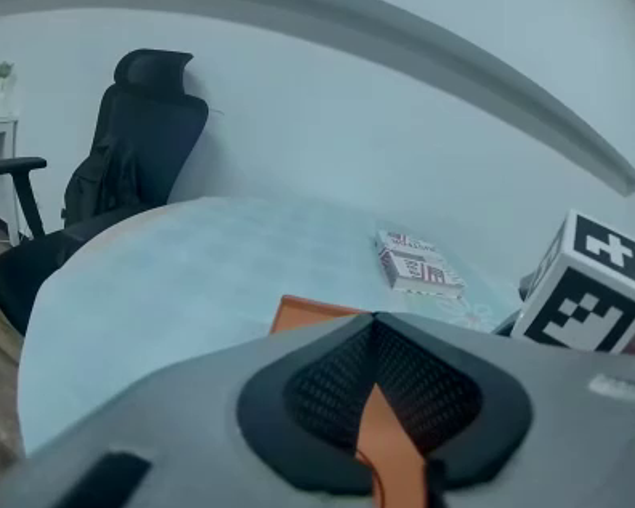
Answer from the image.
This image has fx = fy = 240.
The point at (587,173) vs the point at (182,34): how much deeper into the scene is the first in cm? Format: JSON
Answer:
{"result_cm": 18.1}
Could you check if the point at (327,44) is closer to the camera than 50 cm? Format: JSON
Answer:
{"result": false}
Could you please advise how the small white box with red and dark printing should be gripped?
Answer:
Gently, by its opposite sides
Report the depth value at the spot @ (319,314). Measure in cm. Format: JSON
Answer:
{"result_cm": 26.9}
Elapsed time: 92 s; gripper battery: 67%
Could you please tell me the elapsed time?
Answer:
92 s
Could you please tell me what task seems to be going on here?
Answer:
A gripper seems to be reaching over a table, perhaps to pick up or move an object on it.
Estimate the real-world distance between the spot @ (319,314) and the point at (587,173). Measure in cm. Format: JSON
Answer:
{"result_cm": 171.7}
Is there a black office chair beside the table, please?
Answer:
Yes, there is.
